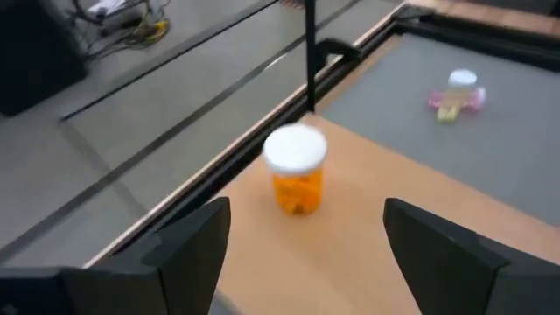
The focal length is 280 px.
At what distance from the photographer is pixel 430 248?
0.079m

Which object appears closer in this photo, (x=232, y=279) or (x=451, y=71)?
(x=232, y=279)

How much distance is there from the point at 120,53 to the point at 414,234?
112.12 inches

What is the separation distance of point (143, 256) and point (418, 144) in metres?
0.340

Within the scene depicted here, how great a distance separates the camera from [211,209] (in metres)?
0.094

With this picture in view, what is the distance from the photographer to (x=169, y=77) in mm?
2089

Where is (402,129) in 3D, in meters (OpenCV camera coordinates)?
(0.151, -0.039, 0.357)

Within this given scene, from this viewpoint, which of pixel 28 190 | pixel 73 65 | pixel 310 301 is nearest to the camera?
pixel 310 301

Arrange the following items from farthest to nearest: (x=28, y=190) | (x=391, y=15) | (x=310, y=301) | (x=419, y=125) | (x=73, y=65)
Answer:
1. (x=73, y=65)
2. (x=28, y=190)
3. (x=391, y=15)
4. (x=419, y=125)
5. (x=310, y=301)

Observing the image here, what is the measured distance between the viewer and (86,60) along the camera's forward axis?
7.488 feet

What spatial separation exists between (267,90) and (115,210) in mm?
1127

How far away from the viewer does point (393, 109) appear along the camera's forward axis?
0.380 m

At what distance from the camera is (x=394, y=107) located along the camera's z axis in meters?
0.383

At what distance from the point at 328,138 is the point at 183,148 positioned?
1.469 m

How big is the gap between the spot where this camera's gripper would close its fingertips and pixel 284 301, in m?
0.119

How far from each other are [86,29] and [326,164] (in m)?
3.299

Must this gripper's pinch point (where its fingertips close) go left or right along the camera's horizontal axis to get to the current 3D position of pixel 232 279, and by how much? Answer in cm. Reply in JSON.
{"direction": "left", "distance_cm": 4.7}

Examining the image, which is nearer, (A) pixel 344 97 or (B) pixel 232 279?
(B) pixel 232 279

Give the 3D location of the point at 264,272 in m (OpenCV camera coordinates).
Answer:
(-0.013, 0.084, 0.211)

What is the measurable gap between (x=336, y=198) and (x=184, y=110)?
176.3cm

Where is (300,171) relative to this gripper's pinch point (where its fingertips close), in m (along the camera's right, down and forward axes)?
(0.002, -0.011, 0.081)

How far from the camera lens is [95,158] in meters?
1.650

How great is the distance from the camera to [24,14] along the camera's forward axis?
5.873 ft

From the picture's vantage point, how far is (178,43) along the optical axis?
7.854 feet

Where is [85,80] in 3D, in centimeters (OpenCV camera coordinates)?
(-152.6, -61.2, 217.2)

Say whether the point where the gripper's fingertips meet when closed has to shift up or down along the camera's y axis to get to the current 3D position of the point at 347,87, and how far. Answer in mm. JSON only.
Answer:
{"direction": "up", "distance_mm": 126}

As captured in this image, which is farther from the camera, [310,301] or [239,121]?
[239,121]
